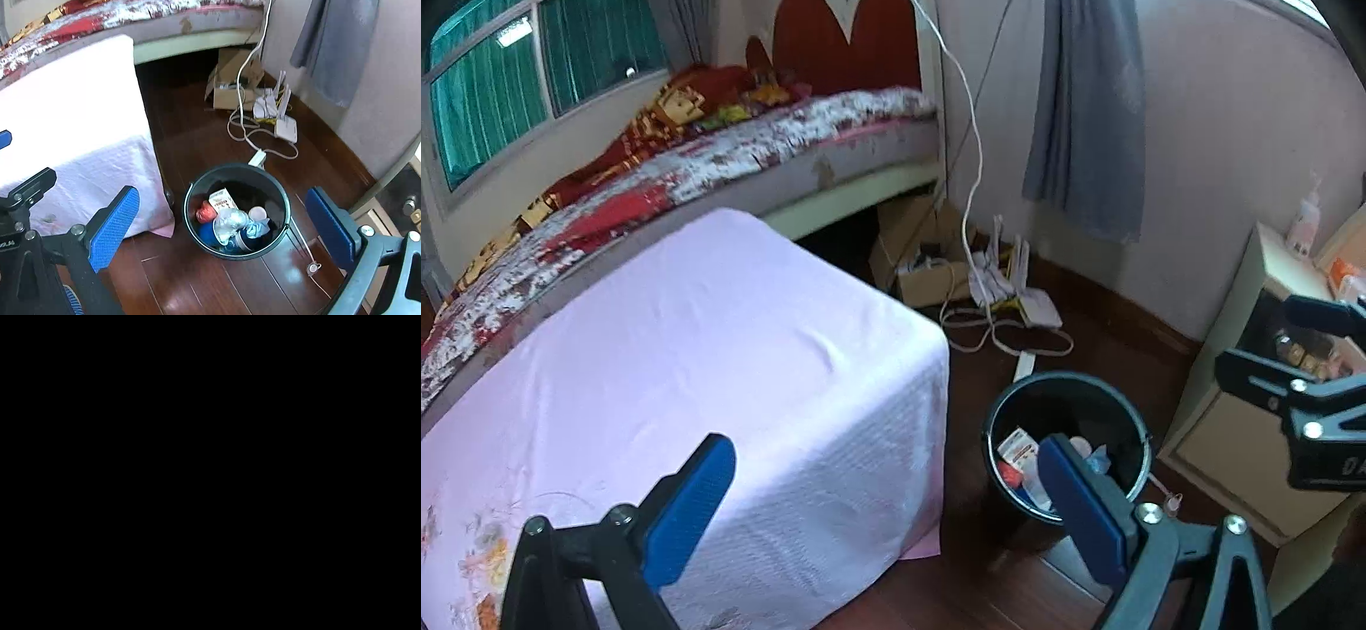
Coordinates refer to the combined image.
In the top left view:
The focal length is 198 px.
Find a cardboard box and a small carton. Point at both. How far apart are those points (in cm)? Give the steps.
Cardboard box: pixel (229, 91), depth: about 94.2 cm
Small carton: pixel (223, 201), depth: about 51.1 cm
Difference in the image plane: about 38.0 cm
Depth difference = 94.2 - 51.1 = 43.1 cm
Straight-line distance = sqrt(difference in the image plane^2 + depth difference^2) = sqrt(38.0^2 + 43.1^2) = 57.5 cm
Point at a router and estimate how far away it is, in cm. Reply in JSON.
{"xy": [284, 127], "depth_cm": 88.1}
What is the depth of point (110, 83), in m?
0.38
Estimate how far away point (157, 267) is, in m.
0.49
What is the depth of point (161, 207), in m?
0.49
